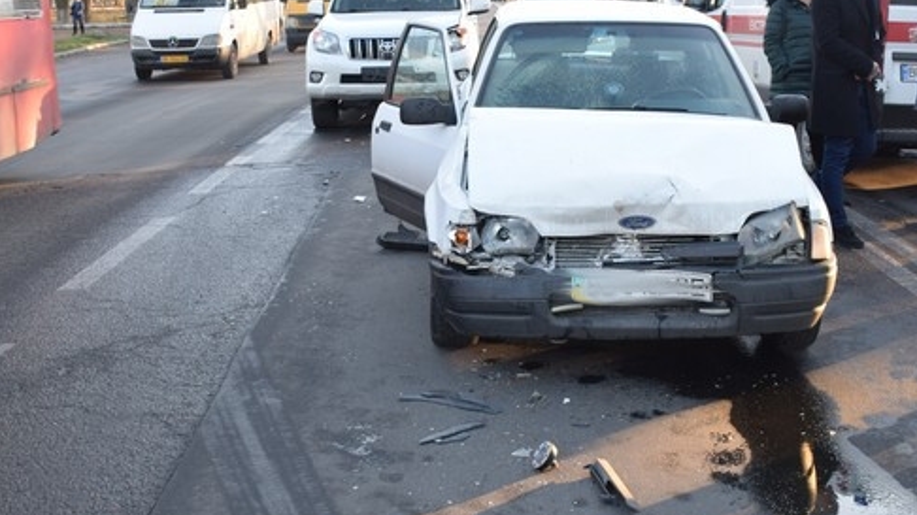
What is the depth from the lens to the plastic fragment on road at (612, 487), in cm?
448.0
